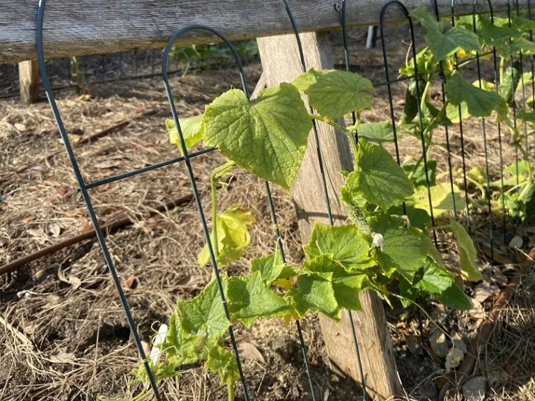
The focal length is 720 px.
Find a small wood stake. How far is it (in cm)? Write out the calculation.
Pixel: (315, 211)
Endpoints: (288, 35), (377, 397)
Span in the image = √((377 - 288)² + (397 - 35)²) = 373 px
Actual span ≈ 57.1 cm
Distance from the camera = focal length × actual span / span in the image = 720 × 57.1 / 373 = 110.2 cm
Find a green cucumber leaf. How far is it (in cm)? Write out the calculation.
Pixel: (261, 131)
Endpoints: (205, 111), (304, 148)
Span in the image = √((304 - 205)² + (148 - 111)²) = 106 px
Actual span ≈ 12.3 cm
Distance from the camera = focal length × actual span / span in the image = 720 × 12.3 / 106 = 83.5 cm
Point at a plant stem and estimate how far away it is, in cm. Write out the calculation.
Pixel: (214, 188)
Endpoints: (216, 258), (219, 166)
Span in the image = √((219 - 216)² + (258 - 166)²) = 92 px
Actual span ≈ 13.5 cm
Distance from the camera = focal length × actual span / span in the image = 720 × 13.5 / 92 = 105.7 cm
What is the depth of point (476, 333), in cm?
125.1
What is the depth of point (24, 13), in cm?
78.7
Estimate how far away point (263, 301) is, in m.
0.926
